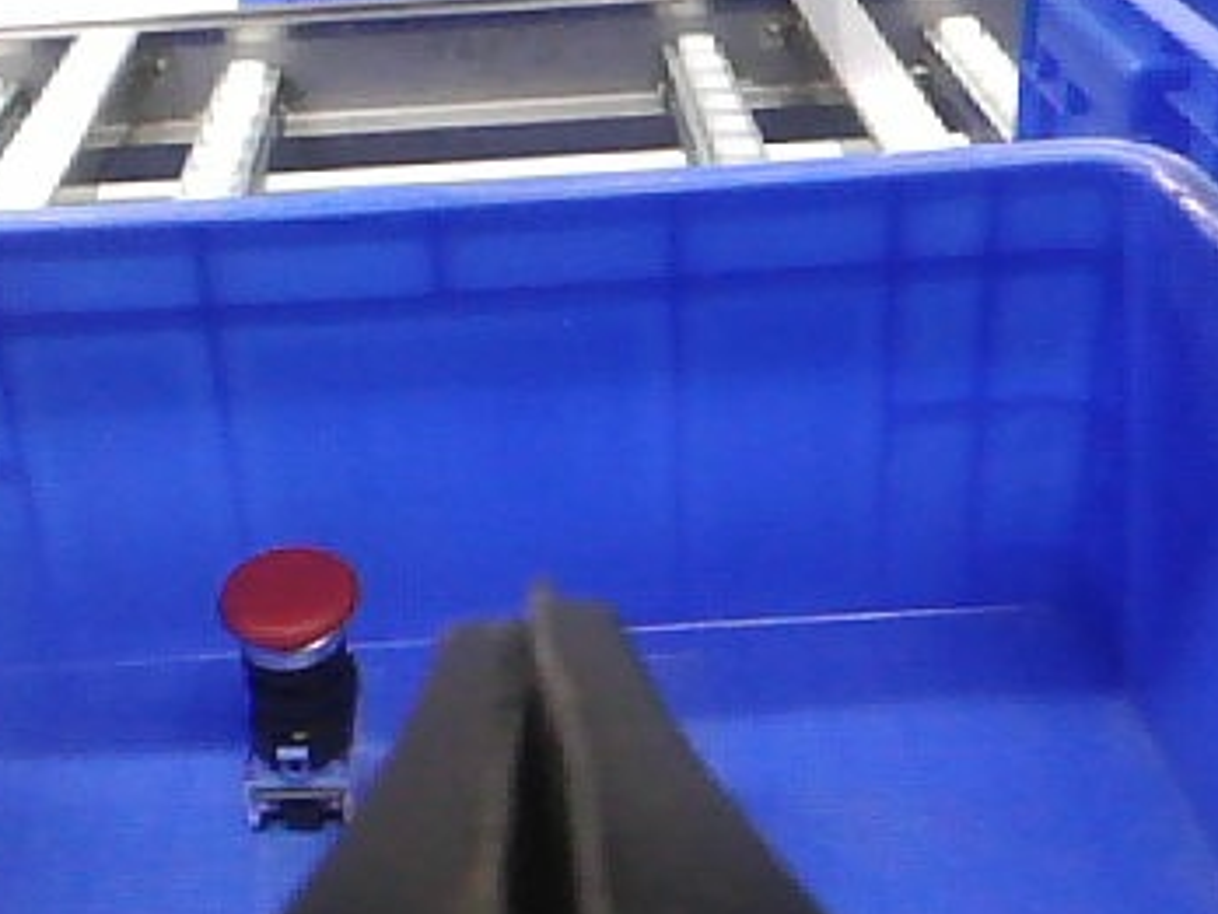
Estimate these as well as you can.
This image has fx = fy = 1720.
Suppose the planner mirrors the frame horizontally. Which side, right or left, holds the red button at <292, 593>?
right
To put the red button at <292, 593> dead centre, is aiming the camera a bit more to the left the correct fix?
yes
